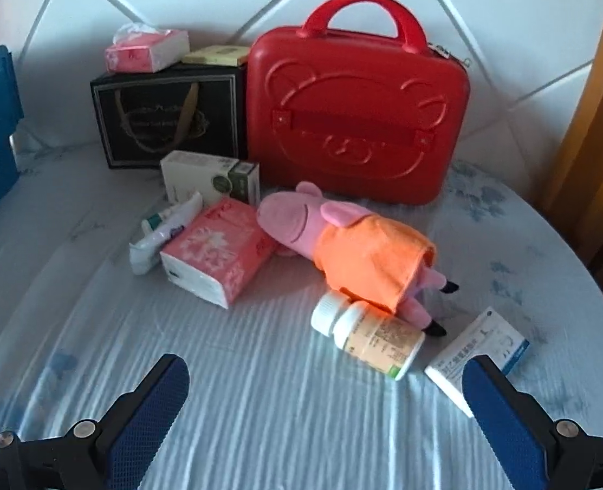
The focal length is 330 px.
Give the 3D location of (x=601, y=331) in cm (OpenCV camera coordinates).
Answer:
(43.3, 12.1, 32.6)

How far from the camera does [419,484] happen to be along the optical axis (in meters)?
0.219

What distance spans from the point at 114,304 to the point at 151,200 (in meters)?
0.196

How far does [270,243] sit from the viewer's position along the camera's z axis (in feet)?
1.263

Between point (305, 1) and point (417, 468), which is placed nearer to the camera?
point (417, 468)

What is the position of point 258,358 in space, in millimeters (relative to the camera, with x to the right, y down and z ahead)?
(-43, 110, 310)

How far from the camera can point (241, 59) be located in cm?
42.9

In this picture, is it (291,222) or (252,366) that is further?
(291,222)

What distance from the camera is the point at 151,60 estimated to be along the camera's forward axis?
39.3 centimetres

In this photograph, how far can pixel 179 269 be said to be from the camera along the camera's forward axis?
13.44 inches

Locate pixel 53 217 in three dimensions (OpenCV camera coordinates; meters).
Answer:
(-0.423, -0.052, 0.452)

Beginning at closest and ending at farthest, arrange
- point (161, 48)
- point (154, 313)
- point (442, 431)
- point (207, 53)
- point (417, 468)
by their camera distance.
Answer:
point (417, 468)
point (442, 431)
point (154, 313)
point (161, 48)
point (207, 53)

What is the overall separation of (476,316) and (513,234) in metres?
0.208

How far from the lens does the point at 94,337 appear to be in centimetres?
30.9

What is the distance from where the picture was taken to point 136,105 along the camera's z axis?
0.458 meters

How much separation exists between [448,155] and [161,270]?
1.319 ft

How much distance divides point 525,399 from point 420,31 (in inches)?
16.39

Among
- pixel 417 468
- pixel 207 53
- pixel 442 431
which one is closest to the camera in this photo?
pixel 417 468

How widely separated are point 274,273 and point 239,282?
5.5cm

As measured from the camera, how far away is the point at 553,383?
0.279 m

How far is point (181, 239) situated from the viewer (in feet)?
1.158

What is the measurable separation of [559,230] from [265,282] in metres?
0.671
